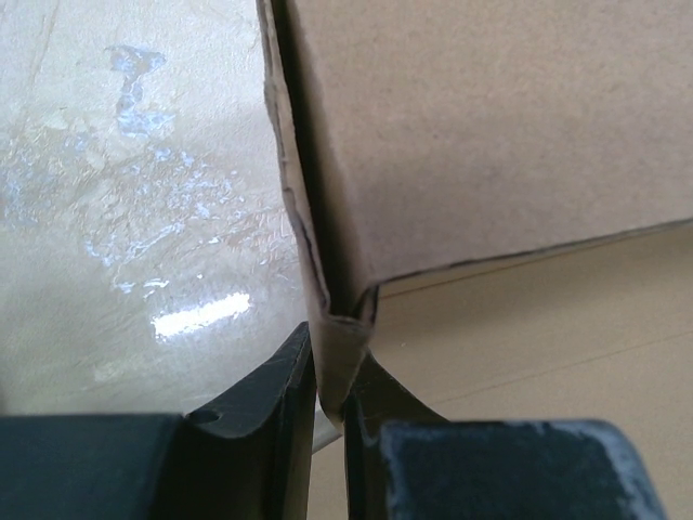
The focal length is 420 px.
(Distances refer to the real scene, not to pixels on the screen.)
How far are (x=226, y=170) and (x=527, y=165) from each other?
0.203m

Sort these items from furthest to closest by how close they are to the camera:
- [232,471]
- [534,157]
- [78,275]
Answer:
1. [78,275]
2. [534,157]
3. [232,471]

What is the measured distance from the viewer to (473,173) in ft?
0.229

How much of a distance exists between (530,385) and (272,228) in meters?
0.168

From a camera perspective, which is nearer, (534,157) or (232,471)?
(232,471)

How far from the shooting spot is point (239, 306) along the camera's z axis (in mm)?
233

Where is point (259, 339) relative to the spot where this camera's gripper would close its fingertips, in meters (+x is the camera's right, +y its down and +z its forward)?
(-0.043, 0.017, 0.083)

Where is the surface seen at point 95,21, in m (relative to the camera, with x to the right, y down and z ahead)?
(-0.153, -0.143, 0.247)

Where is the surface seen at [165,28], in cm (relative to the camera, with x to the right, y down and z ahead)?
(-11.3, -14.0, 24.9)

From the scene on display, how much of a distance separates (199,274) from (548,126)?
20.3 centimetres

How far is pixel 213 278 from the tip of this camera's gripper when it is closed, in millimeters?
111

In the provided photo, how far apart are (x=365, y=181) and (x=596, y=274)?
0.219 metres

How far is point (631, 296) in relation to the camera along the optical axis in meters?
0.240

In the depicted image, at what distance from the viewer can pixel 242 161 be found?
243 mm

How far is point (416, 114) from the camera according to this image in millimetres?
74

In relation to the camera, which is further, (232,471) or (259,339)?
(259,339)

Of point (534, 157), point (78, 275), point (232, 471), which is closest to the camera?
point (232, 471)

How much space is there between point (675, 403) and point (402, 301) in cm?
16.5

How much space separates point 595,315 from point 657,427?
7.0 centimetres

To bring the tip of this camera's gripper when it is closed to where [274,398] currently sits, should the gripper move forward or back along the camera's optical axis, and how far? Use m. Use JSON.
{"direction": "back", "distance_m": 0.065}

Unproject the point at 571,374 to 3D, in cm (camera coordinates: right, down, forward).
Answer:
(12.1, 6.2, 23.3)

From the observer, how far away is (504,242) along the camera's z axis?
0.218 feet

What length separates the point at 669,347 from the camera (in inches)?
9.33

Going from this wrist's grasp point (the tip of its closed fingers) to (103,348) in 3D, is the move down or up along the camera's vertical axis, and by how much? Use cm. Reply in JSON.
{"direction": "down", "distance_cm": 2.1}

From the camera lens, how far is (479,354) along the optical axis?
0.232m

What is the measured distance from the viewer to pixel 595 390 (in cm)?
23.3

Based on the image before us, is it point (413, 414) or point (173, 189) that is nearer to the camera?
point (413, 414)
